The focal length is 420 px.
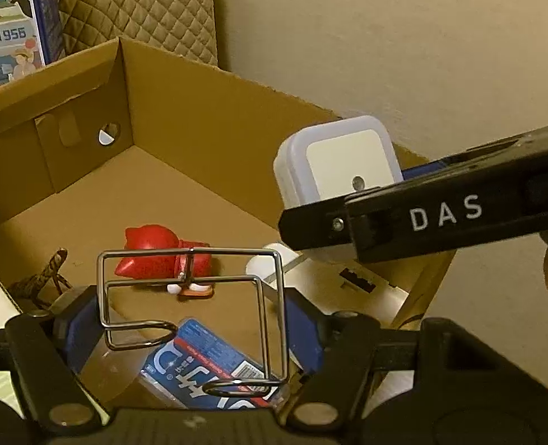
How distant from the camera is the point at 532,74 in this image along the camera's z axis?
1.751 ft

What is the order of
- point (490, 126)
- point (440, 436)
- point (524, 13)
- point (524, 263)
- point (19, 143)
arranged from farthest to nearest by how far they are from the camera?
point (524, 263) → point (490, 126) → point (524, 13) → point (19, 143) → point (440, 436)

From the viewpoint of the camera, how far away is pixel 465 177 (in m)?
0.097

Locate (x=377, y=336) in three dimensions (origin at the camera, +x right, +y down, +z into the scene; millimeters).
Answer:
(25, 27, 95)

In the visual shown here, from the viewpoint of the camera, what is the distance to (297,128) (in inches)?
11.30

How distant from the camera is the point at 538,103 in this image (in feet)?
1.808

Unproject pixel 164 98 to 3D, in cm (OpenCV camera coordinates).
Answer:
(-9.8, -11.3, 35.9)

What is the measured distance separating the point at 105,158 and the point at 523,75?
2.012ft

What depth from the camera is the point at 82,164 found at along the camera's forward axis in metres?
0.379

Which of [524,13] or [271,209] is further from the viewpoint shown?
[524,13]

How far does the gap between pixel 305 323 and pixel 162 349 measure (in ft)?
0.486

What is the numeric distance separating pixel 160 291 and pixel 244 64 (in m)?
0.710

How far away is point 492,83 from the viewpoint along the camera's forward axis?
0.585m

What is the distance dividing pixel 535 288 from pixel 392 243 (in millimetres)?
773

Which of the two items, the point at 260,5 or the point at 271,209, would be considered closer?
the point at 271,209

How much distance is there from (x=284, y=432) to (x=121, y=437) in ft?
0.082

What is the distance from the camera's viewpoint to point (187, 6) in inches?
27.67

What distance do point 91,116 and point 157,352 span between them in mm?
242

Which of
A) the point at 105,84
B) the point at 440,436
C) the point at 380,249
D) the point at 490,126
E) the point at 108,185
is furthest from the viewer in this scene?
the point at 490,126

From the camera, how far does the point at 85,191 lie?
0.375 m

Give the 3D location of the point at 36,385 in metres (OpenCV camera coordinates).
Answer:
(-0.041, 0.031, 0.062)

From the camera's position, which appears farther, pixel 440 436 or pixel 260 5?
pixel 260 5

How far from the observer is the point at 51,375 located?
0.067 meters
